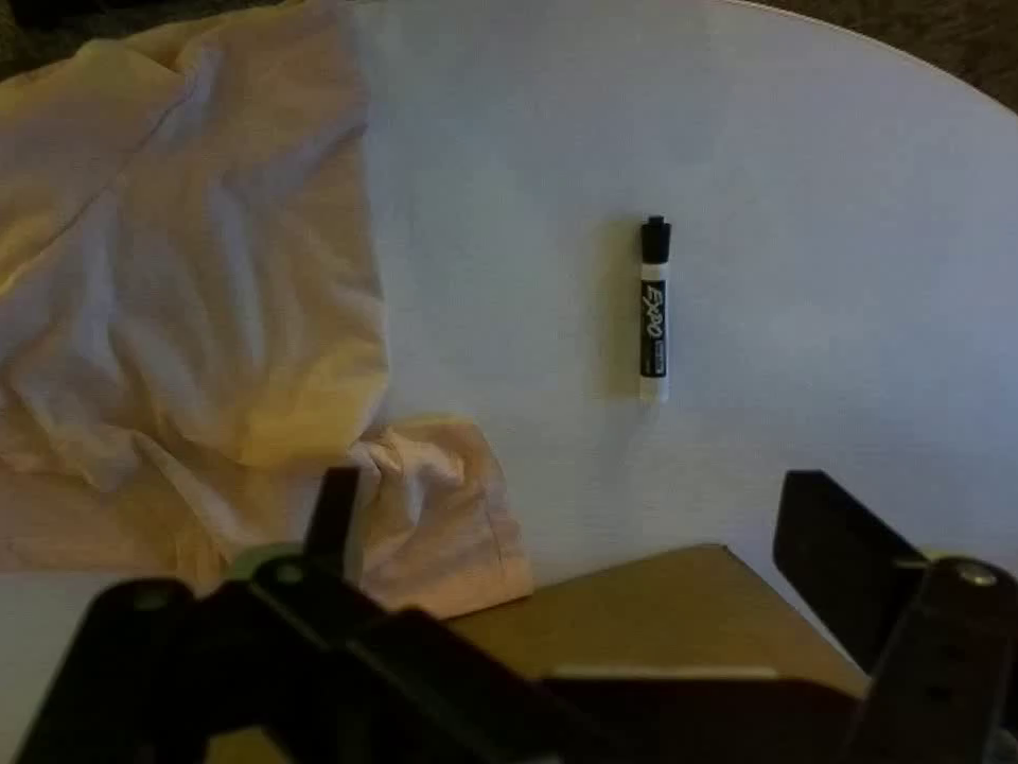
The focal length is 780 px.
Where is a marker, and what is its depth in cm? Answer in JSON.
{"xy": [655, 235], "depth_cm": 49.0}
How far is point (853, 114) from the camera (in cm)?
48.7
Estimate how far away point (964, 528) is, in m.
0.618
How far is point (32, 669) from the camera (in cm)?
53.5
